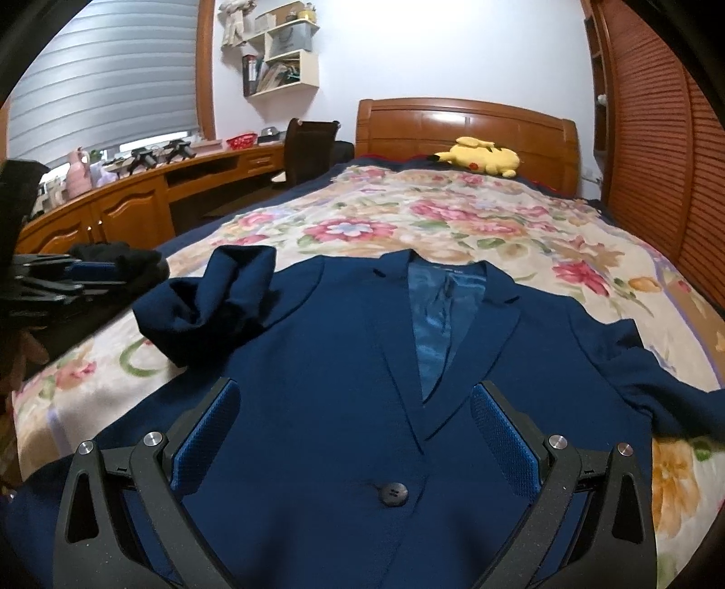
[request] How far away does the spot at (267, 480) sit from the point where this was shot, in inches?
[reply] 6.1in
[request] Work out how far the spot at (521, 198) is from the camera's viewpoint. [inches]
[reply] 40.0in
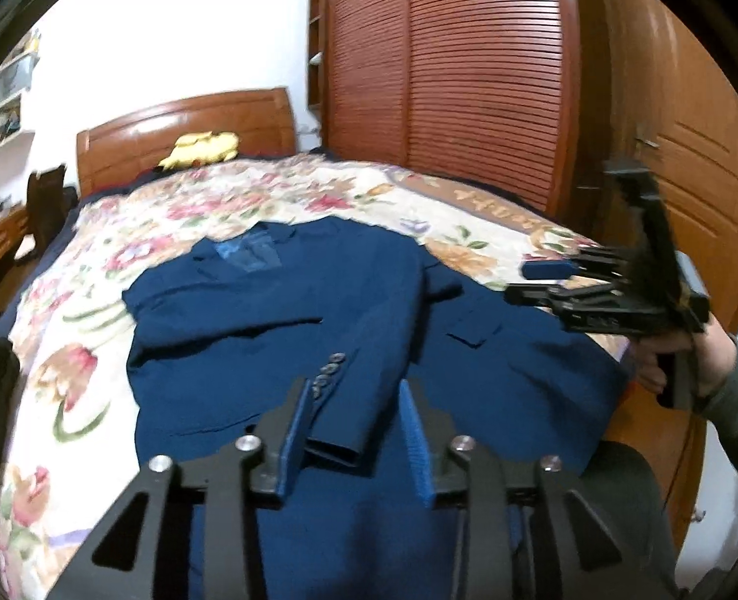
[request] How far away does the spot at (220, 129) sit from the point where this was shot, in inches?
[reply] 58.5in
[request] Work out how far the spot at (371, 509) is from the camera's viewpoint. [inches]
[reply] 6.2in
